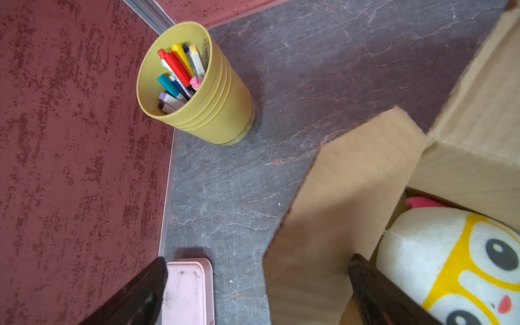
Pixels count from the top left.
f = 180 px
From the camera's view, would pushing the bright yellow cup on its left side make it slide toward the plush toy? Yes
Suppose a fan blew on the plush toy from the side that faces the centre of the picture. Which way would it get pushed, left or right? Right
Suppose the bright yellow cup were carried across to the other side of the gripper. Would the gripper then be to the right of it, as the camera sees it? No
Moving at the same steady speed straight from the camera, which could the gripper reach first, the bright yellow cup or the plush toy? The plush toy
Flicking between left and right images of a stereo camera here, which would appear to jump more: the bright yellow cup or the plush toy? The plush toy
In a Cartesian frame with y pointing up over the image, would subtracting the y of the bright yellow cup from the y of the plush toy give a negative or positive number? Negative
